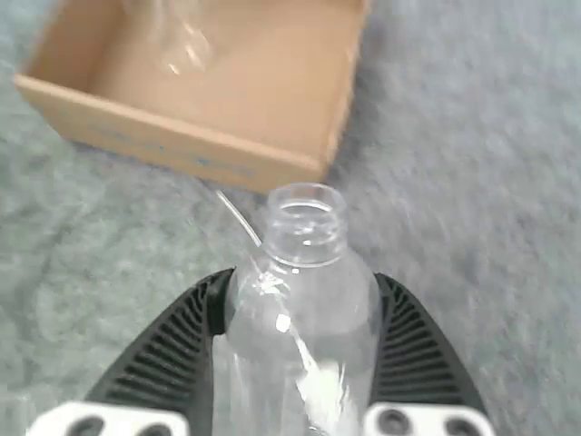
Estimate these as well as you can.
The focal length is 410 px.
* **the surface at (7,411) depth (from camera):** 21 cm
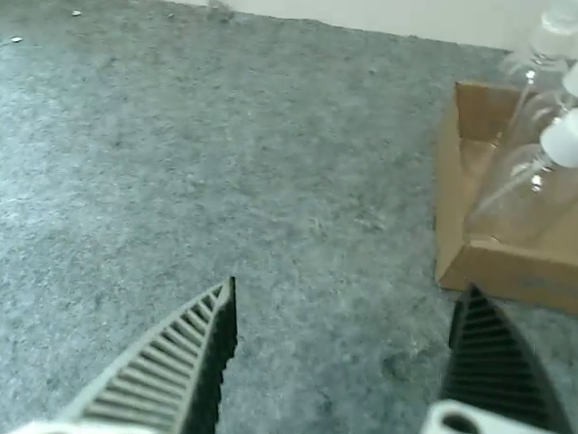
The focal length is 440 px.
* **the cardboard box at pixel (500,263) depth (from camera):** 28 cm
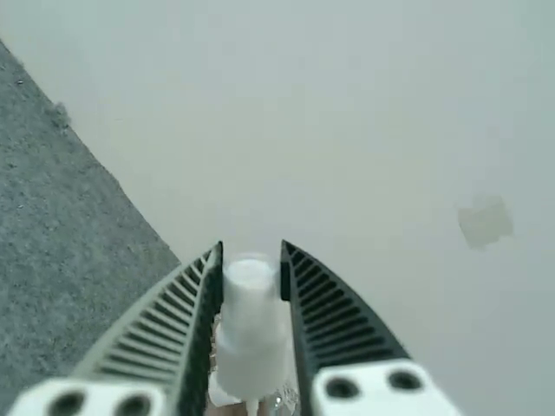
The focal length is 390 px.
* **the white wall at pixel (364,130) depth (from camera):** 46 cm
